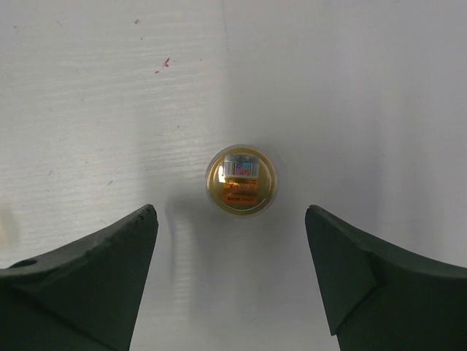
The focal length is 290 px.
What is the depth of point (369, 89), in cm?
16.0
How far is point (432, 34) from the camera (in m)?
0.159
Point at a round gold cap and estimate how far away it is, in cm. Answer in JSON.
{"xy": [241, 175], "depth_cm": 14.8}
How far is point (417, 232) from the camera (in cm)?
16.5
